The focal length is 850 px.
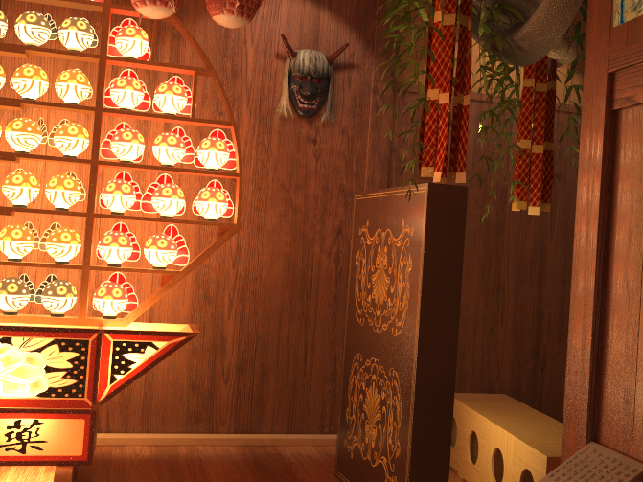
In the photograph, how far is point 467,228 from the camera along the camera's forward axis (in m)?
4.63

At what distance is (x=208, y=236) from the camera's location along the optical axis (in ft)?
14.2

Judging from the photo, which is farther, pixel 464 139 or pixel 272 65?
pixel 272 65

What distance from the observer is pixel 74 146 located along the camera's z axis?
3.60m

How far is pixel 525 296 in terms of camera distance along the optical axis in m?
4.70

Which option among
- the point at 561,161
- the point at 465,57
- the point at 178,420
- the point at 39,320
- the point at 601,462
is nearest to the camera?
the point at 601,462

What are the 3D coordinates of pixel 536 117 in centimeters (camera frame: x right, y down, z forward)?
(97, -56, 376)

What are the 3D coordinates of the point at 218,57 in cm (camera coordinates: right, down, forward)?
(-52, -93, 434)

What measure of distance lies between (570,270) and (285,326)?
1670mm

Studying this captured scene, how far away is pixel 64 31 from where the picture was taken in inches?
141

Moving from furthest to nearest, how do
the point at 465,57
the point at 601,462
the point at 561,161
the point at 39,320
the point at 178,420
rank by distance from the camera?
the point at 561,161
the point at 178,420
the point at 39,320
the point at 465,57
the point at 601,462

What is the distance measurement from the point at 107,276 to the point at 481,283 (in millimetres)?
1964

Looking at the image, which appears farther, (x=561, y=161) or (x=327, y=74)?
(x=561, y=161)

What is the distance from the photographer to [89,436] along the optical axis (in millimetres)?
3501

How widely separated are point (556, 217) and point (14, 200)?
2.83 meters

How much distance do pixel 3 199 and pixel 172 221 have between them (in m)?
0.98

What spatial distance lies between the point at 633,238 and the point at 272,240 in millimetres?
2606

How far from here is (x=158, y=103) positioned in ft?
12.1

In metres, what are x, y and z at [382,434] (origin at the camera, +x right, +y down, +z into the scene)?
(0.22, 0.70, 3.09)

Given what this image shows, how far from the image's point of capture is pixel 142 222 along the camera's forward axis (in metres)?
4.27

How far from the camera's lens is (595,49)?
2191 mm

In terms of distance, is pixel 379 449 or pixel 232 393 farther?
pixel 232 393

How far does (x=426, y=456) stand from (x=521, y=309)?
2.03 meters
